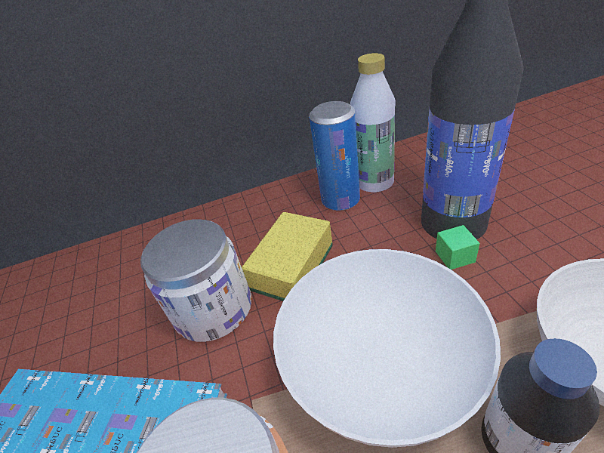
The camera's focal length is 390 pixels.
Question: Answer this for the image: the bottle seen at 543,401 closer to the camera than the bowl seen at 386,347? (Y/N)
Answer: Y

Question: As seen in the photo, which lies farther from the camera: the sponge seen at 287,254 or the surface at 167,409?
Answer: The sponge seen at 287,254

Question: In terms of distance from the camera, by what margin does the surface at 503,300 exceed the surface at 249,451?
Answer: 19.2 cm

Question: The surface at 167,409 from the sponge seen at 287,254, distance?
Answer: 18.1 cm

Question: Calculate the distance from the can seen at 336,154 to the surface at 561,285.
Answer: 25.9 cm

